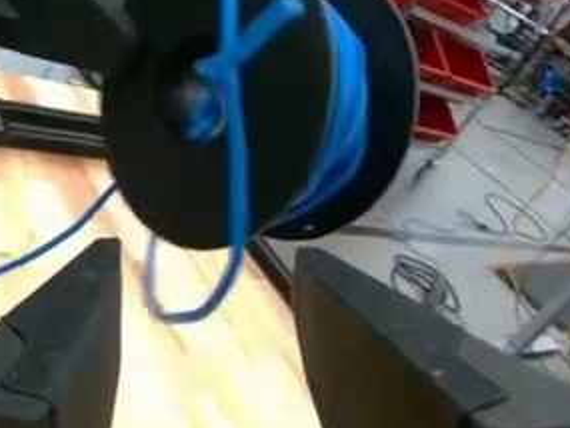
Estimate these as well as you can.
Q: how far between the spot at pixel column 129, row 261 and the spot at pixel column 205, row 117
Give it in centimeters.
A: A straight line from the spot at pixel column 129, row 261 to the spot at pixel column 205, row 117 would be 53.7 centimeters long.
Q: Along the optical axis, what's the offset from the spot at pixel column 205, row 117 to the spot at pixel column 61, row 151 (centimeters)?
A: Depth-wise, the spot at pixel column 61, row 151 exceeds the spot at pixel column 205, row 117 by 60.0 centimeters.
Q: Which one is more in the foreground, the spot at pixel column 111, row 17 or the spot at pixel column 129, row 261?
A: Of the spot at pixel column 111, row 17 and the spot at pixel column 129, row 261, the shallower in depth is the spot at pixel column 111, row 17.
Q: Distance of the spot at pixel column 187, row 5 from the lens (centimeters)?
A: The distance from the camera to the spot at pixel column 187, row 5 is 13.1 centimeters.
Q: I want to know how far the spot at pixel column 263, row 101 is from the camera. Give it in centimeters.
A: From the lens, the spot at pixel column 263, row 101 is about 12.3 centimeters away.
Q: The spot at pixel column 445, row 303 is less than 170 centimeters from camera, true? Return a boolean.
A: False
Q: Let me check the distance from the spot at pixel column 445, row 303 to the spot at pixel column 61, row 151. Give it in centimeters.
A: Between the spot at pixel column 445, row 303 and the spot at pixel column 61, row 151, the distance is 247.4 centimeters.
